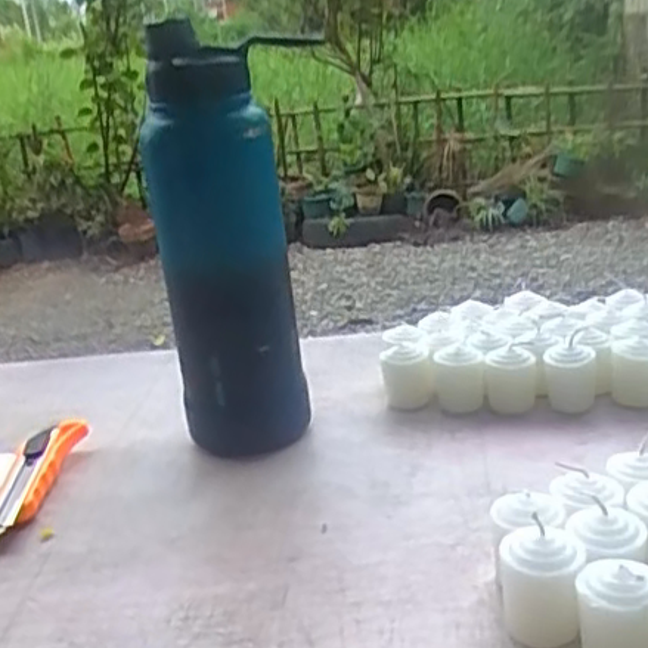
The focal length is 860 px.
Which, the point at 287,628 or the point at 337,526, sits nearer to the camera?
the point at 287,628

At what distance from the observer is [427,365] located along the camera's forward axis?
2.165ft

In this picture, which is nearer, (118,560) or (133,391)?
(118,560)

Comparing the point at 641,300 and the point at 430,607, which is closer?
the point at 430,607

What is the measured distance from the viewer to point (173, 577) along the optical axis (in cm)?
47.8

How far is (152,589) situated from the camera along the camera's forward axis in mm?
468

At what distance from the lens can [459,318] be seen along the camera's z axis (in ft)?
2.390

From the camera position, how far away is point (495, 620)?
0.412 meters

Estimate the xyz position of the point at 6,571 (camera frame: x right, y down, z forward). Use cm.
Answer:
(-18.8, 14.7, 50.7)

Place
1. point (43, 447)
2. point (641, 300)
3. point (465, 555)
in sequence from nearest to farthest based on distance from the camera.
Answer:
point (465, 555) → point (43, 447) → point (641, 300)

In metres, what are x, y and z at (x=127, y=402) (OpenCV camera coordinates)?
(-0.172, 0.069, 0.753)

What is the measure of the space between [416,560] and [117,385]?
1.384 ft

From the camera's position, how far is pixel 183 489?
0.585 meters

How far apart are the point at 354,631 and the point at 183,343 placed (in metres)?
0.264

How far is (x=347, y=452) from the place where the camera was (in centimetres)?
61.2

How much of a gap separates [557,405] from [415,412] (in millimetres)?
109

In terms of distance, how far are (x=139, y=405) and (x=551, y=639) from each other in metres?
0.438

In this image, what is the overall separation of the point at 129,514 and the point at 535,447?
0.274m

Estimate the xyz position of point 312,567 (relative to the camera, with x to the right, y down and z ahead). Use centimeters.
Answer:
(-0.7, 13.6, 47.4)

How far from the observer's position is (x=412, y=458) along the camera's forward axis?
1.917 ft

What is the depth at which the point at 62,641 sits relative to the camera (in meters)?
0.434

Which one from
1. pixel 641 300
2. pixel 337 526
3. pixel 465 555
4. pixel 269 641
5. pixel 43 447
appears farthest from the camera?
pixel 641 300

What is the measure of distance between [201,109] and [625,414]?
365 mm
